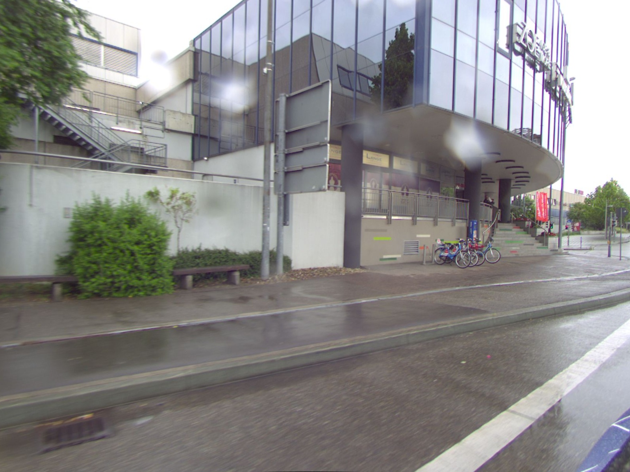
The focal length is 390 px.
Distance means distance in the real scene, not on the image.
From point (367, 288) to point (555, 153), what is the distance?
14.5 m

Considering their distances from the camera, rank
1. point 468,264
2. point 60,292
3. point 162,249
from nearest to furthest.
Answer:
point 60,292 → point 162,249 → point 468,264

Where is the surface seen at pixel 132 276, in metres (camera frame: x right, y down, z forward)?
(-3.89, 0.83, 8.31)

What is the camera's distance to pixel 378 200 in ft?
49.2

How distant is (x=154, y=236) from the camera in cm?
867

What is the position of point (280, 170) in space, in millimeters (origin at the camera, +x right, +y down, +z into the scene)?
(-998, -1853, 11430)

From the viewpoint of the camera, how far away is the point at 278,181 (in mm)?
11637

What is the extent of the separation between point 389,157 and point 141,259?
13.1m

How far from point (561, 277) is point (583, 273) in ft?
5.59

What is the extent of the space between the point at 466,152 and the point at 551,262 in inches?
248

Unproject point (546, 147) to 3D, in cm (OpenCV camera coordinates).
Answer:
(1027, -379, 1741)

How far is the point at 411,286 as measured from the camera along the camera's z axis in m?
10.4

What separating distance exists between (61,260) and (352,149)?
9.34m

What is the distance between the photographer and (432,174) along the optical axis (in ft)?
70.7

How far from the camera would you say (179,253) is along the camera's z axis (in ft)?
33.9

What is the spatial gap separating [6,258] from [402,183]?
1960 cm

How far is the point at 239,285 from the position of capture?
9.96 m

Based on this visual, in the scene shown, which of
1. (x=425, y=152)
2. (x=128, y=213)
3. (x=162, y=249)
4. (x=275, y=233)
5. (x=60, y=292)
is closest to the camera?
(x=60, y=292)

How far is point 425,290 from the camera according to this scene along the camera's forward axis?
991cm

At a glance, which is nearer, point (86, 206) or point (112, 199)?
point (86, 206)

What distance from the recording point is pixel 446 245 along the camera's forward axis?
625 inches

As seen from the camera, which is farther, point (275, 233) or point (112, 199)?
point (275, 233)

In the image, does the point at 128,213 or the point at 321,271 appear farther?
the point at 321,271
